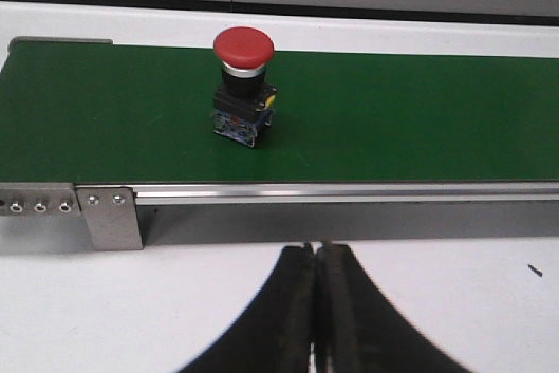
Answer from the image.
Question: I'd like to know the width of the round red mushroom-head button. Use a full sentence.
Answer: Width-wise, the round red mushroom-head button comes in at 3.6 centimetres.

